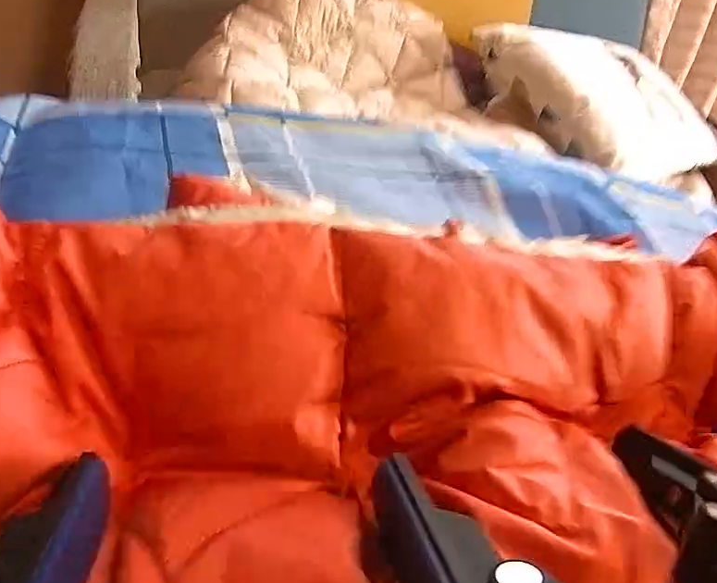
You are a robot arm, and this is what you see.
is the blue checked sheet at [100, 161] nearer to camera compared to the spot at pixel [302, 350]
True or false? False.
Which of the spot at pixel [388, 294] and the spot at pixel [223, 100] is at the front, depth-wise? The spot at pixel [388, 294].
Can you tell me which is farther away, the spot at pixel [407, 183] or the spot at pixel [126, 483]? The spot at pixel [407, 183].
